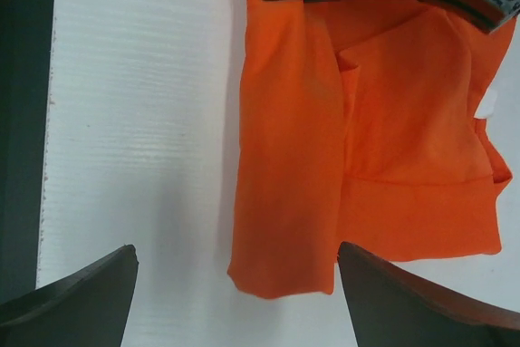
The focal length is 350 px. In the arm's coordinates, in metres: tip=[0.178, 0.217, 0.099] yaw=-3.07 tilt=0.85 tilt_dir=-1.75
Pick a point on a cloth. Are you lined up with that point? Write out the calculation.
Cloth: pixel (367, 149)
Spot straight below the gripper: (202, 228)
Error right in the picture ≈ 0.115 m
Error up in the picture ≈ 0.053 m
Picture right, in the arm's axes = (cos(yaw), sin(yaw)) = (cos(-3.07), sin(-3.07)) = (-0.997, -0.072)
Picture up, in the arm's axes = (-sin(yaw), cos(yaw)) = (0.072, -0.997)
Move = error right × picture right + error up × picture up = 0.115 × (-0.997, -0.072) + 0.053 × (0.072, -0.997) = (-0.111, -0.061) m
Goal = tip + move = (0.178, 0.217) + (-0.111, -0.061) = (0.067, 0.156) m
Length of the move = √((-0.111)² + (-0.061)²) = 0.127 m
Lined up (within 0.02 m)? 0.127 ≥ 0.02, so no
